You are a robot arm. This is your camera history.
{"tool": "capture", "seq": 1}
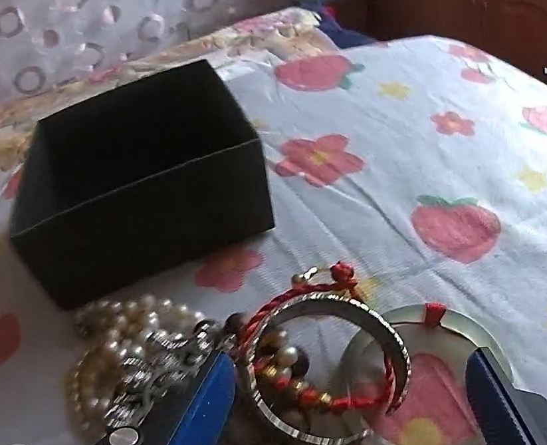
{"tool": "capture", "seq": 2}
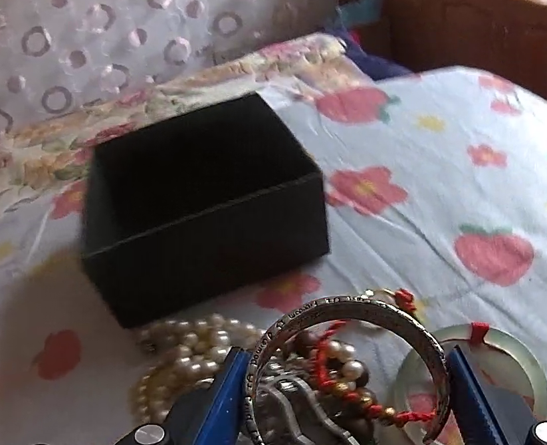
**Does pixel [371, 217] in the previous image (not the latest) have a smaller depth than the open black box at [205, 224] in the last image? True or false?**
false

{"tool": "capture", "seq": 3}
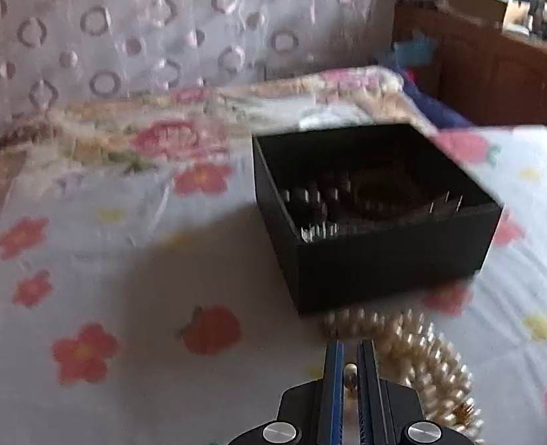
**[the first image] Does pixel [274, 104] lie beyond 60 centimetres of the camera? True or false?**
false

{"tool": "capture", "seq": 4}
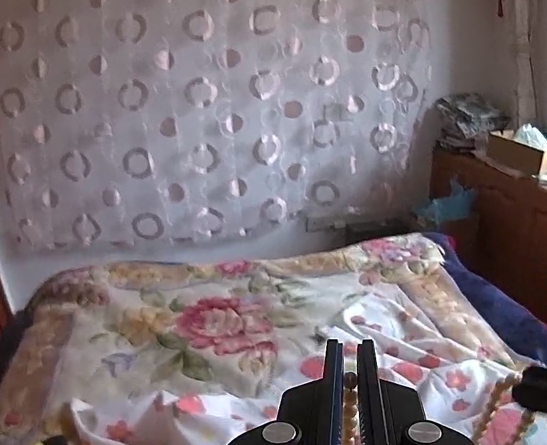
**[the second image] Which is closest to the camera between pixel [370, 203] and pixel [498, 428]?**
pixel [498, 428]

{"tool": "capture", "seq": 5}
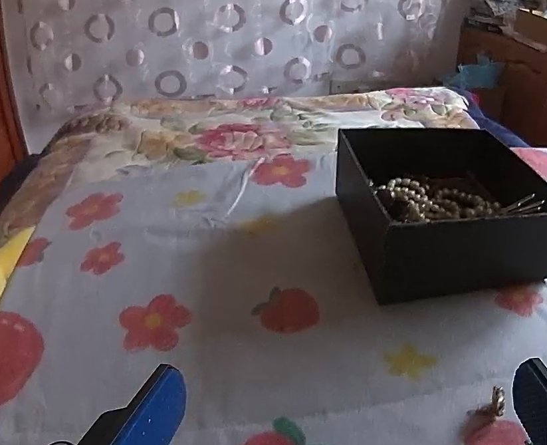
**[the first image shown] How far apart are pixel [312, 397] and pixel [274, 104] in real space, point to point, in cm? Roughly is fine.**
25 centimetres

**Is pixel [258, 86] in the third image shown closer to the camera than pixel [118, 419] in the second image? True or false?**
false

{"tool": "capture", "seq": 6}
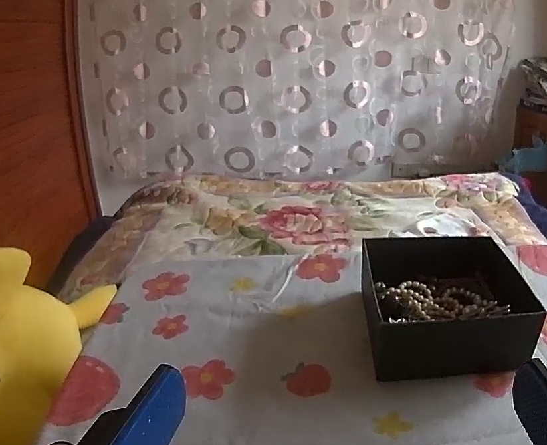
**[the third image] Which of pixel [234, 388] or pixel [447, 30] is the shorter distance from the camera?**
pixel [234, 388]

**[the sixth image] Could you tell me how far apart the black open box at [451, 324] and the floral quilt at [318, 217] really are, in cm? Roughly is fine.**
99 centimetres

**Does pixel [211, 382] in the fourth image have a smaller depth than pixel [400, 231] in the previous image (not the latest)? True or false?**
false

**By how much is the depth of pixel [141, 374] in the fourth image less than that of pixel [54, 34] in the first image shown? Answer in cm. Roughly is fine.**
72 centimetres

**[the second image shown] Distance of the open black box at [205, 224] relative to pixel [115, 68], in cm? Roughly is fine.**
198 centimetres

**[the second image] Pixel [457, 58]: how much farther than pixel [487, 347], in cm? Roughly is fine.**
130 centimetres

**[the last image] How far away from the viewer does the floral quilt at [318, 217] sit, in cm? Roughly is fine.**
124 centimetres

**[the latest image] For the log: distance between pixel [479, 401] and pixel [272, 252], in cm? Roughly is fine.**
81 centimetres

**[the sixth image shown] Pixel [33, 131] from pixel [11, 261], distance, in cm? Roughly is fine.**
56 centimetres

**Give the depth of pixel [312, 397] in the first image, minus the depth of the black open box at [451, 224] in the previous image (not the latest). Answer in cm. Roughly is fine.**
-6 centimetres

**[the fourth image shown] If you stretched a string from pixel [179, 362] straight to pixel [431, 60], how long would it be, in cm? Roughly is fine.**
197 centimetres

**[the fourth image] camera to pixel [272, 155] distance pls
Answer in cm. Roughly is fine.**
205 centimetres

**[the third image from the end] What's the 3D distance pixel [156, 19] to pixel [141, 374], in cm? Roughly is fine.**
154 centimetres

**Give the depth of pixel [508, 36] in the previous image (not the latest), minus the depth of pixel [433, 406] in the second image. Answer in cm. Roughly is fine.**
148 centimetres

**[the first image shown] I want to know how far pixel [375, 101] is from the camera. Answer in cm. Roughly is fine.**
31 centimetres

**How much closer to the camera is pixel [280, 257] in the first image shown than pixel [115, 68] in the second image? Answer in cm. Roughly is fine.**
164 centimetres

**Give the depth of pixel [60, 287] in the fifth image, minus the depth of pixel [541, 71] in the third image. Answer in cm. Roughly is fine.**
-101 centimetres

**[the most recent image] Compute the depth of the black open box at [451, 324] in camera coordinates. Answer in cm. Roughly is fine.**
25 centimetres

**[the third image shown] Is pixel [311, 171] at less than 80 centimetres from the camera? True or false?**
true

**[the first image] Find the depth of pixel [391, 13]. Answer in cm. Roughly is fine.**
162 centimetres

